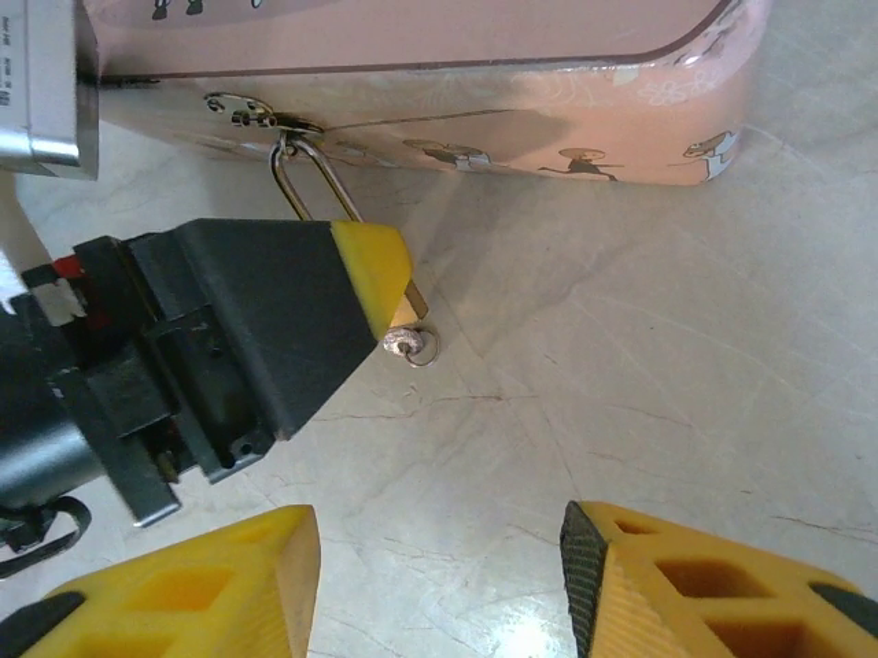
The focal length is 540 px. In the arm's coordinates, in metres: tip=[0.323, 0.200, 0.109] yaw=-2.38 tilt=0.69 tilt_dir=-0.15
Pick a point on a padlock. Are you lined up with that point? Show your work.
Padlock: at (419, 302)
Spot straight below the gripper: (571, 452)
Gap right in the image ≈ -0.054 m
Gap up in the image ≈ 0.052 m
Image right, in the arm's axes = (cos(yaw), sin(yaw)) = (cos(-2.38), sin(-2.38)) = (-0.724, -0.690)
Image up, in the arm's axes = (-sin(yaw), cos(yaw)) = (0.690, -0.724)
Move = gap right × image right + gap up × image up = -0.054 × (-0.724, -0.690) + 0.052 × (0.690, -0.724) = (0.075, 0.000) m
New position = tip + move = (0.323, 0.200) + (0.075, 0.000) = (0.398, 0.200) m
Length of the move = √(0.075² + 0.000²) = 0.075 m
Lined up (within 0.02 m)? 0.075 ≥ 0.02, so no
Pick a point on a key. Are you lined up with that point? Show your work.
Key: at (405, 342)
Spot straight below the gripper: (571, 452)
Gap right in the image ≈ -0.062 m
Gap up in the image ≈ 0.039 m
Image right, in the arm's axes = (cos(yaw), sin(yaw)) = (cos(-2.38), sin(-2.38)) = (-0.724, -0.690)
Image up, in the arm's axes = (-sin(yaw), cos(yaw)) = (0.690, -0.724)
Move = gap right × image right + gap up × image up = -0.062 × (-0.724, -0.690) + 0.039 × (0.690, -0.724) = (0.072, 0.015) m
New position = tip + move = (0.323, 0.200) + (0.072, 0.015) = (0.395, 0.215) m
Length of the move = √(0.072² + 0.015²) = 0.074 m
Lined up (within 0.02 m)? 0.074 ≥ 0.02, so no
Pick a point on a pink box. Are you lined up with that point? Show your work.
Pink box: at (549, 96)
Spot straight below the gripper: (571, 452)
Gap right in the image ≈ 0.016 m, ignoring height (the point only appears left of the landing spot because of the viewpoint)
Gap up in the image ≈ 0.082 m
Image right, in the arm's axes = (cos(yaw), sin(yaw)) = (cos(-2.38), sin(-2.38)) = (-0.724, -0.690)
Image up, in the arm's axes = (-sin(yaw), cos(yaw)) = (0.690, -0.724)
Move = gap right × image right + gap up × image up = 0.016 × (-0.724, -0.690) + 0.082 × (0.690, -0.724) = (0.045, -0.070) m
New position = tip + move = (0.323, 0.200) + (0.045, -0.070) = (0.368, 0.130) m
Length of the move = √(0.045² + (-0.070)²) = 0.083 m
Lined up (within 0.02 m)? 0.083 ≥ 0.02, so no
